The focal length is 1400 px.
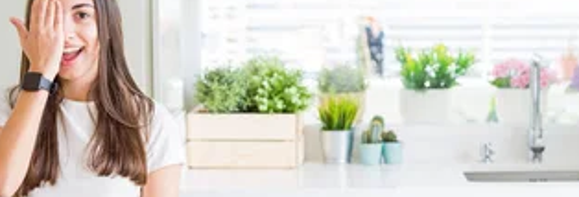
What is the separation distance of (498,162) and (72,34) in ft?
6.40

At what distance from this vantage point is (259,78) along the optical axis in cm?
398

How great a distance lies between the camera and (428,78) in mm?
4353

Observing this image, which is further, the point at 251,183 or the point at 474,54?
the point at 474,54

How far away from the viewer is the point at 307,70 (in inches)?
174

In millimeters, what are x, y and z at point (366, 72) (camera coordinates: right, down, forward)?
(240, -81, 4392)

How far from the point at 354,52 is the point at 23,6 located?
118cm

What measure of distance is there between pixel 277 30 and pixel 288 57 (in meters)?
0.09

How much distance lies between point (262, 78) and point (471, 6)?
2.58 ft

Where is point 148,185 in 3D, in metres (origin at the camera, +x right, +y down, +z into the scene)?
(-0.28, 0.17, 2.76)

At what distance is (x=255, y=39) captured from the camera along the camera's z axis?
442 cm

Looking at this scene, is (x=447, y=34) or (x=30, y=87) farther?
(x=447, y=34)

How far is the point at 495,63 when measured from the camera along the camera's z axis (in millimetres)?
4397

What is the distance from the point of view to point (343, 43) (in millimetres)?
4404

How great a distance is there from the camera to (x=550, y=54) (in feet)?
14.3

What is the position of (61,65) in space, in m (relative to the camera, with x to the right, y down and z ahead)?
(-0.44, -0.06, 2.69)

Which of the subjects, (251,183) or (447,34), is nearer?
(251,183)

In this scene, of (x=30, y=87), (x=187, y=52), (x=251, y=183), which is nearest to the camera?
(x=30, y=87)

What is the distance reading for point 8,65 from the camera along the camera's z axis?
12.1ft

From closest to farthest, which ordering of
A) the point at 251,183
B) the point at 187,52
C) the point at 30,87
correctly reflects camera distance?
1. the point at 30,87
2. the point at 251,183
3. the point at 187,52

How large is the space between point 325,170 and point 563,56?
895mm

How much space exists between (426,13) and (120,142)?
187 centimetres

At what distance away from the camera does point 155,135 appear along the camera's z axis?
2.78 m
